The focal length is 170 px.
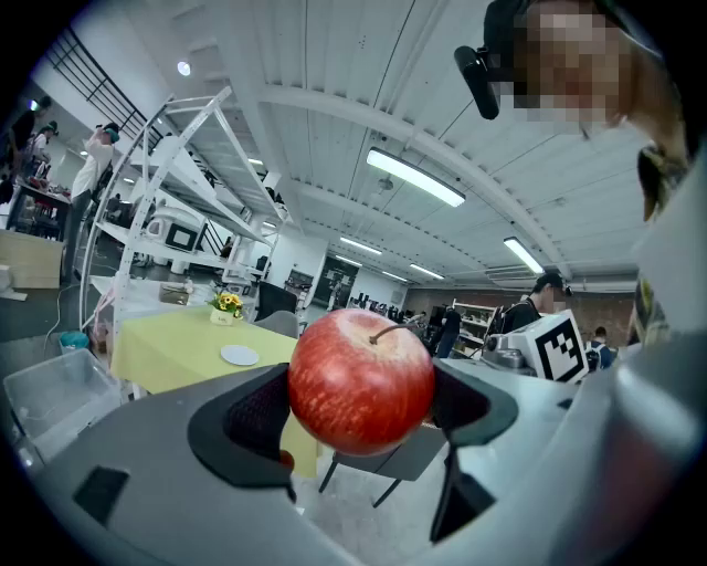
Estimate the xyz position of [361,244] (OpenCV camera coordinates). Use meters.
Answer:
(0.150, -1.003, 4.433)

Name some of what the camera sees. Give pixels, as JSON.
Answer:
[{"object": "apple", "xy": [360, 380]}]

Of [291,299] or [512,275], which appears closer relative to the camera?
[291,299]

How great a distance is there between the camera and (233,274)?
229.1 centimetres

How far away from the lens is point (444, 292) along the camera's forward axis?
5.57 metres

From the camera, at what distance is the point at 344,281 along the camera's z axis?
250.66 inches

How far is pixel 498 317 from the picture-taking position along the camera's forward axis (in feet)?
3.50

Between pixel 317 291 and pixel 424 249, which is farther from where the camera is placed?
pixel 317 291

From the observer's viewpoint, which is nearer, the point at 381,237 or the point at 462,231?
the point at 462,231

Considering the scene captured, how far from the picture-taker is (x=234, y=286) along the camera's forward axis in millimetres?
1928

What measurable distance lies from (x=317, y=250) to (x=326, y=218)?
178.4cm

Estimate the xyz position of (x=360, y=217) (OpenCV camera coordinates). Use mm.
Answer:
(104, -1518, 3757)

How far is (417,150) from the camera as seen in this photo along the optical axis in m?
1.56

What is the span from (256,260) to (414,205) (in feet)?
17.42

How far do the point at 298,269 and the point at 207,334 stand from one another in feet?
18.16

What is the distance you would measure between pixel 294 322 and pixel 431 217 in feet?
9.29

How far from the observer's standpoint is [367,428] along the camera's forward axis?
6.9cm

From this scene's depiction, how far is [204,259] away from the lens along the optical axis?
3.305ft
